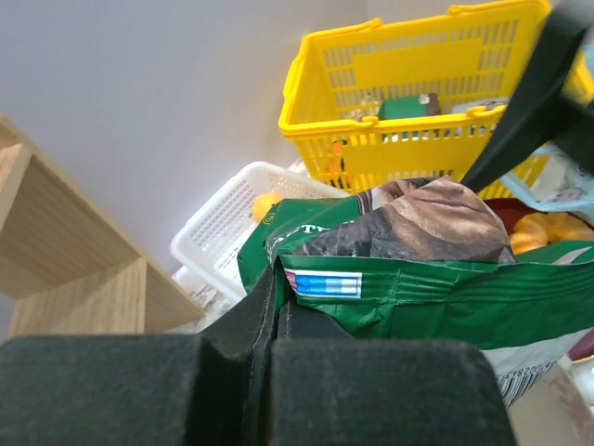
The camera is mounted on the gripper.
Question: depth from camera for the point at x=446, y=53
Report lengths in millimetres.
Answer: Close to 734 mm.

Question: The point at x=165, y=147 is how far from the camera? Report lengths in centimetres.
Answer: About 63.8 cm.

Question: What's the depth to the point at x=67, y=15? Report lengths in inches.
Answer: Estimated at 18.3 in.

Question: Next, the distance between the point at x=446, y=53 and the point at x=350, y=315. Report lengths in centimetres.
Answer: My estimate is 79.2 cm.

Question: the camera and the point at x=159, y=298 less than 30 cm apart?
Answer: nope

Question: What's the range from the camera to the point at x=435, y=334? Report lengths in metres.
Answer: 0.107 m, roughly.

